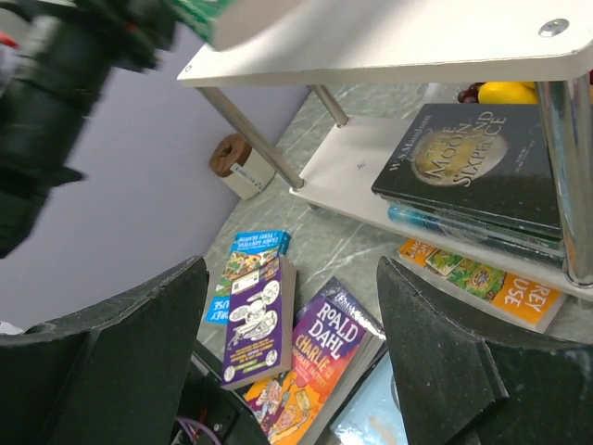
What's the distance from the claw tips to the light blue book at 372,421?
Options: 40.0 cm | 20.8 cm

40.0 cm

